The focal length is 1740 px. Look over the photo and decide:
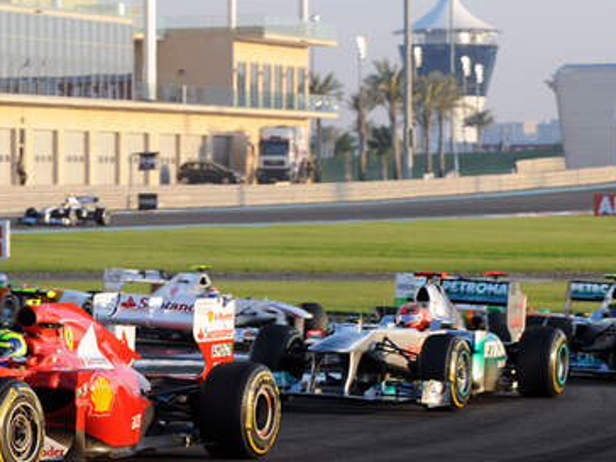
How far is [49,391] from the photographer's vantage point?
45.2 feet

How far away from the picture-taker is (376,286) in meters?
40.1

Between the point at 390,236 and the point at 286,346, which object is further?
the point at 390,236

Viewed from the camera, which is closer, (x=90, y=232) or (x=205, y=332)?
(x=205, y=332)

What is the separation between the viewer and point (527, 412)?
745 inches

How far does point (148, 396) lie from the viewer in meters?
14.8

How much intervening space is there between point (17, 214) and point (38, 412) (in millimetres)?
63538

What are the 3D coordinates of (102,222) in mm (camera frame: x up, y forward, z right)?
(328, 66839, -7945)

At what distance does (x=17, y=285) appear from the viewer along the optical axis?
3155 cm

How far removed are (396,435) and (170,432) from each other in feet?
9.33

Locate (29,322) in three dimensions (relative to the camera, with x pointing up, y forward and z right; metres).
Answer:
(-0.75, 14.08, -2.27)

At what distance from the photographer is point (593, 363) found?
2284 cm

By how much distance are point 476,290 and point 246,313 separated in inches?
206

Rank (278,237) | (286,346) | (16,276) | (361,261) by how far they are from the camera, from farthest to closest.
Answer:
(278,237), (361,261), (16,276), (286,346)

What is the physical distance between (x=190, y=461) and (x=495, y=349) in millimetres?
6238

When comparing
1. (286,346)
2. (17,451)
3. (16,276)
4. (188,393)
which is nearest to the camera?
(17,451)

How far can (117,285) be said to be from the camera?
85.3 feet

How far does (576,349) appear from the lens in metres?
23.1

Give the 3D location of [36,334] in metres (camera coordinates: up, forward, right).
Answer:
(-0.85, 14.11, -2.22)

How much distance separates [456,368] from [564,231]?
50591mm

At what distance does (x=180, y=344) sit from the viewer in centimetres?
2588

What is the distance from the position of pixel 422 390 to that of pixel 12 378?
21.9 feet
